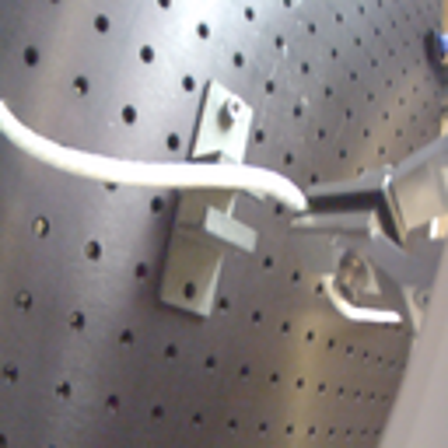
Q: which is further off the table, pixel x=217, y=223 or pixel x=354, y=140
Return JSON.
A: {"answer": "pixel x=217, y=223"}
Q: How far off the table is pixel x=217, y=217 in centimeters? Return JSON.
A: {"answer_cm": 2.9}
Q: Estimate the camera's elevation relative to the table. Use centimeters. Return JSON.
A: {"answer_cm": 16.0}
